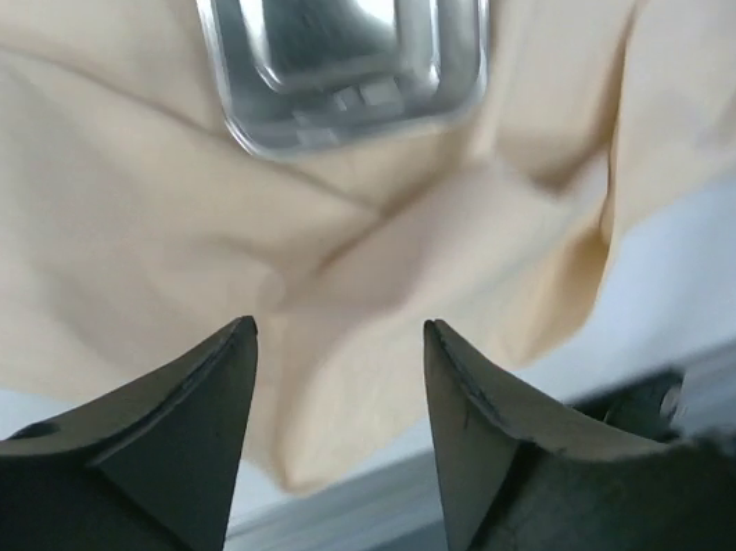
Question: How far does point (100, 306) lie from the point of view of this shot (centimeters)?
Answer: 31.5

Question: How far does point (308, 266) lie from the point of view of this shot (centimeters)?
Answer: 36.2

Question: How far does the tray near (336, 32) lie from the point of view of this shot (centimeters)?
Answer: 31.3

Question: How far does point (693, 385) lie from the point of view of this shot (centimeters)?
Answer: 63.3

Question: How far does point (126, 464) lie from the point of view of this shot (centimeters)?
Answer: 6.9

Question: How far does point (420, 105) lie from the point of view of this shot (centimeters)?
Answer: 34.5

